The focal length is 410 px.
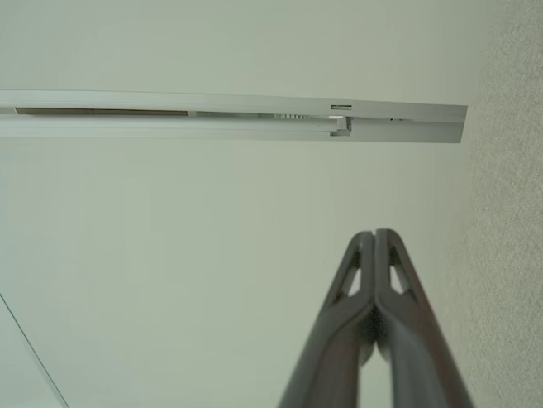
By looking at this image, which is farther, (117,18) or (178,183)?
(178,183)

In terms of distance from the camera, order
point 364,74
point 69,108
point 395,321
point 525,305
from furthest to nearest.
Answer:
point 69,108 > point 364,74 > point 525,305 > point 395,321

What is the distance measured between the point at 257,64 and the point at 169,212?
1.183 feet

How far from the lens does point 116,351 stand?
115.2 cm

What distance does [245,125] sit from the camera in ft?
2.472

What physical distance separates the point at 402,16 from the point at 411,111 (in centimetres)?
15.5

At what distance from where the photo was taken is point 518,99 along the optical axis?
0.249 metres

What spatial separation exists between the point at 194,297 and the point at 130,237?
20.1cm

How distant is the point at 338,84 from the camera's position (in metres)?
0.681

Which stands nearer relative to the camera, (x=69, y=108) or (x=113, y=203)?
(x=69, y=108)

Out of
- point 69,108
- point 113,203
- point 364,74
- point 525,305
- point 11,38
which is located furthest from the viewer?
point 113,203

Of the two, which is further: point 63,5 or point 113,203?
point 113,203

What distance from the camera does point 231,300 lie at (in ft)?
3.262

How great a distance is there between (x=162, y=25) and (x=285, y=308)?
2.106 feet

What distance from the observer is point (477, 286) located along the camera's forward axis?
0.314 metres

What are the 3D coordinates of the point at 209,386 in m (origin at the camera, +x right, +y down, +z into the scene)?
(-0.169, 0.510, 1.191)

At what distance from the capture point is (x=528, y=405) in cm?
22.8

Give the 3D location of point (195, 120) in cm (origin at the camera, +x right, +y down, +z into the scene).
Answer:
(-13.0, -14.7, 76.5)

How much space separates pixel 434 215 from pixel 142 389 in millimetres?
946

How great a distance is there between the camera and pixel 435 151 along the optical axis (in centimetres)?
72.2

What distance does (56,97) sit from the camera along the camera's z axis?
777mm

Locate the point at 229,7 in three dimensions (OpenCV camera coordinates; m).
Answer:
(-0.062, -0.297, 0.646)

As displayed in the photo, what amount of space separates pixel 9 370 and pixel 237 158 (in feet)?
2.968
